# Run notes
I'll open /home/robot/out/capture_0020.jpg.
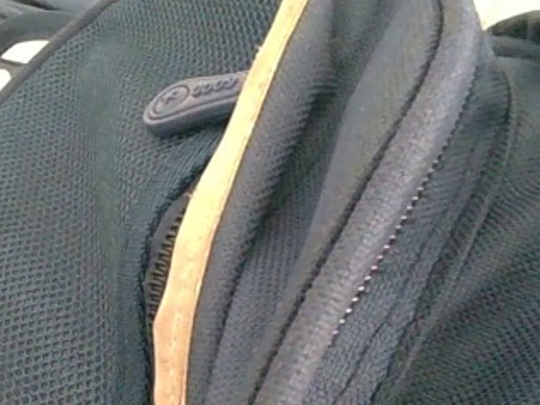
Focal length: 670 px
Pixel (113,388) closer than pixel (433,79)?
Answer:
no
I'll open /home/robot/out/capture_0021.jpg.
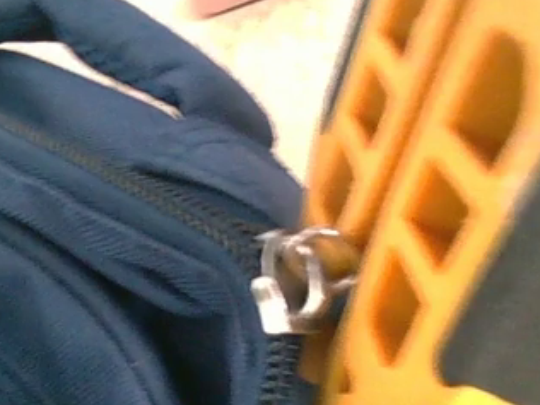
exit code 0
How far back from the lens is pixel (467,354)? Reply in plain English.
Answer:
Relative to the camera, pixel (467,354) sits at a depth of 6.3 centimeters.
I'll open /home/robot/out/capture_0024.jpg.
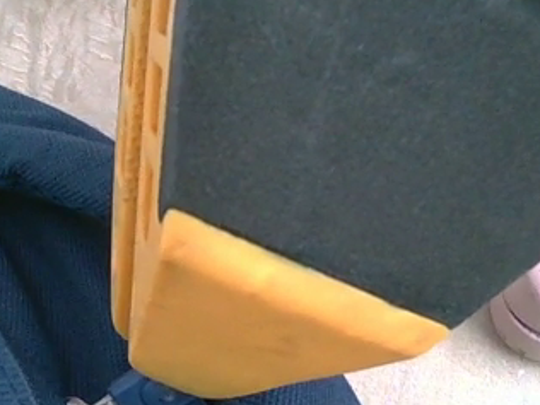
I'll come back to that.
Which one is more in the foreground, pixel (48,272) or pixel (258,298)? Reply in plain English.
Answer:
The nearer to the camera, of pixel (48,272) and pixel (258,298), is pixel (258,298).
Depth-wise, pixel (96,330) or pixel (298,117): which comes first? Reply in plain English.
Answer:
Of pixel (298,117) and pixel (96,330), the one nearer the lens is pixel (298,117).
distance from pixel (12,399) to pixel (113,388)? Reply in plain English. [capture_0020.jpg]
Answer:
Between pixel (12,399) and pixel (113,388), the distance is 1.9 centimeters.
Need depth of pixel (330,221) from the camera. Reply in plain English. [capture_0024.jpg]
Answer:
Pixel (330,221) appears at a camera distance of 6.3 centimeters.
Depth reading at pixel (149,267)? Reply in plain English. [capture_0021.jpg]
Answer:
The camera sees pixel (149,267) at a depth of 11.4 centimeters.
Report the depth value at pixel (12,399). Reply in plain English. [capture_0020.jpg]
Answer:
Along the camera's viewing axis, pixel (12,399) is 11.2 centimeters out.
